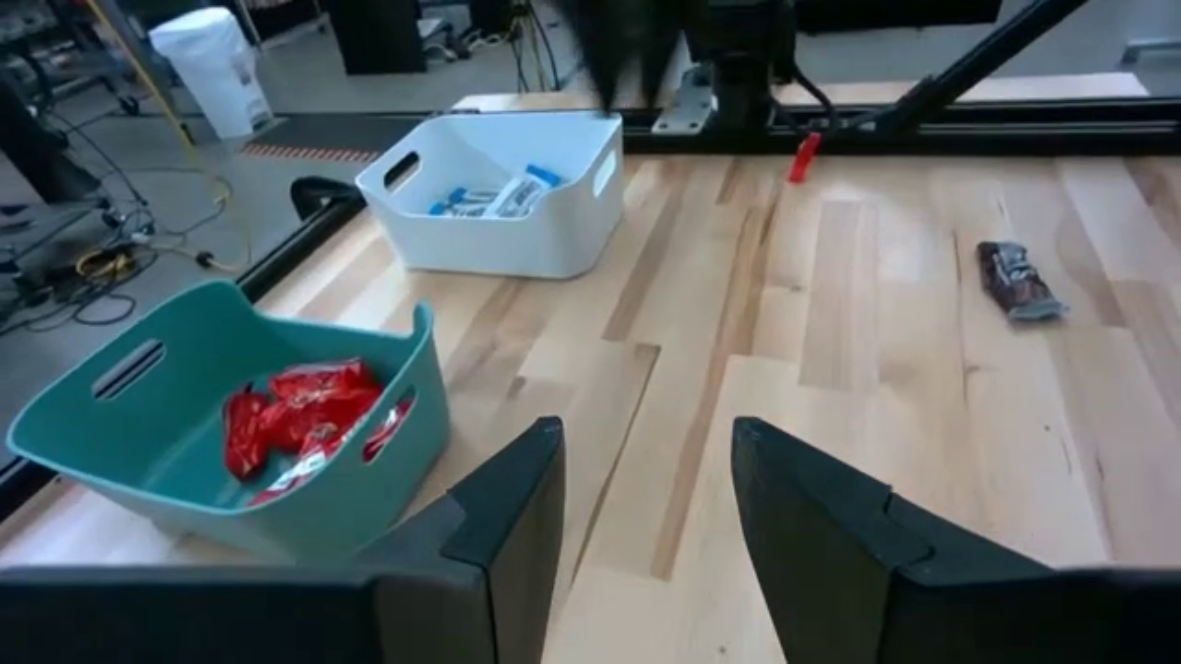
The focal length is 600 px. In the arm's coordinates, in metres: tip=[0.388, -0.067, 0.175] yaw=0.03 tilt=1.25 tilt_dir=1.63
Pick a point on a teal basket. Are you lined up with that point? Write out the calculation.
Teal basket: pixel (220, 452)
Going straight down, the gripper lands: below the image
Offset right in the image: about -0.267 m
Offset up in the image: about 0.175 m
Image right, in the arm's axes = (cos(yaw), sin(yaw)) = (cos(0.03), sin(0.03)) = (1.000, 0.030)
Image up, in the arm's axes = (-sin(yaw), cos(yaw)) = (-0.030, 1.000)
Move = offset right * image right + offset up * image up = -0.267 * (1.000, 0.030) + 0.175 * (-0.030, 1.000) = (-0.272, 0.167) m
New position = tip + move = (0.388, -0.067) + (-0.272, 0.167) = (0.116, 0.100) m
Distance to move = sqrt((-0.272)^2 + 0.167^2) = 0.319 m
Lined up (within 0.02 m)? 0.319 >= 0.02, so no
